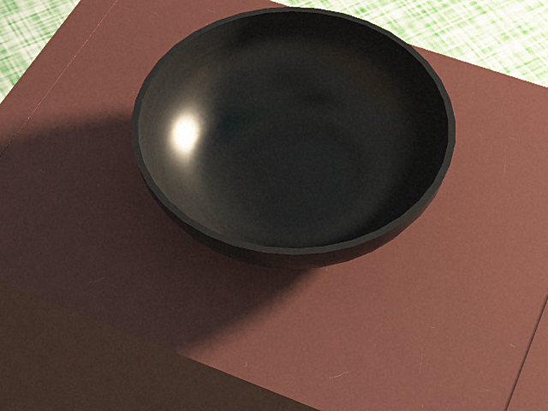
Question: distance camera the surface at (x=269, y=391)
Round it. Reply in plain English.
Answer: I'd estimate 49 centimetres.

Question: Of the bowl at (x=293, y=136) and the surface at (x=443, y=25), which has the smaller depth? Reply in plain English.
Answer: The bowl at (x=293, y=136) is the nearer one.

Question: How far do you reckon the surface at (x=7, y=175) is from the bowl at (x=293, y=136)? Round it. Reply in plain English.
Answer: approx 13 centimetres

Question: distance from camera to the surface at (x=296, y=69)? Round it. Reply in plain English.
Answer: I'd say 57 centimetres.

Question: Could you estimate how far the surface at (x=7, y=175) is from the camera? Round it. Reply in plain English.
Answer: Approximately 55 centimetres.

